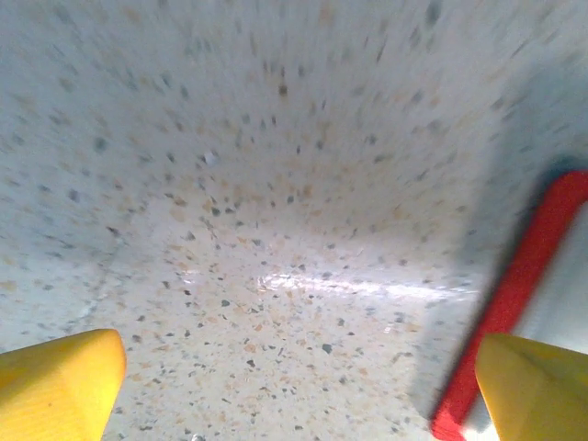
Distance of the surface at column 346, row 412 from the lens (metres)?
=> 0.136 m.
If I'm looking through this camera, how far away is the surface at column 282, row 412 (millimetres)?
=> 136 mm.
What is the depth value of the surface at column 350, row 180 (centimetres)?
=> 10.3 cm.
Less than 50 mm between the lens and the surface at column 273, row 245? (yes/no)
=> No.
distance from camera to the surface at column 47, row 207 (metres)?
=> 0.109 m.
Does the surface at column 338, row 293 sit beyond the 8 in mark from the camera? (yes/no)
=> No.
